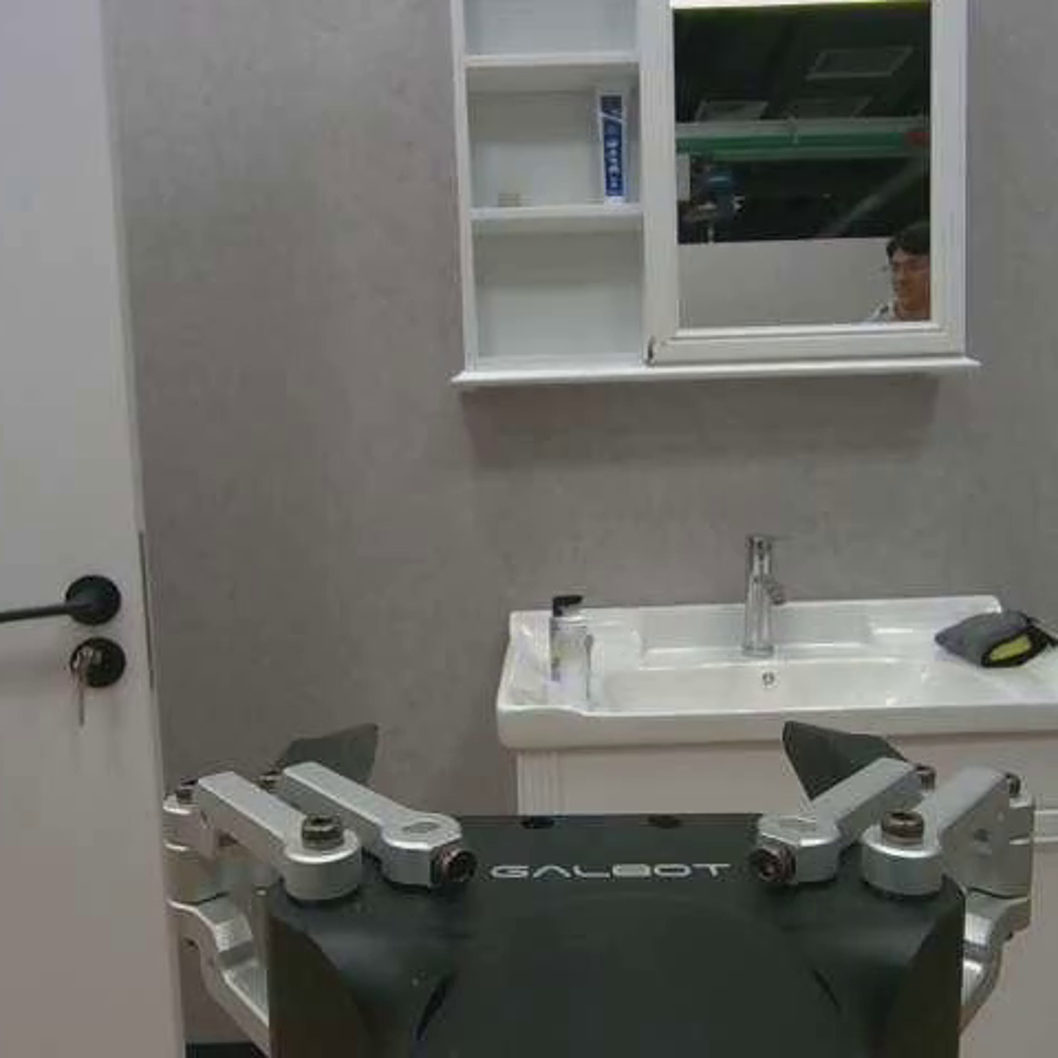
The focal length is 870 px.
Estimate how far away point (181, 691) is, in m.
1.47
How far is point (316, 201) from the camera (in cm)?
137.5
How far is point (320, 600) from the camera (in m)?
1.44
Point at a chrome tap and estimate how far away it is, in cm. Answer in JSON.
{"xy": [765, 591], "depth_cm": 134.4}
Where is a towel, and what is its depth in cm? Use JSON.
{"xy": [995, 640], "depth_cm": 123.1}
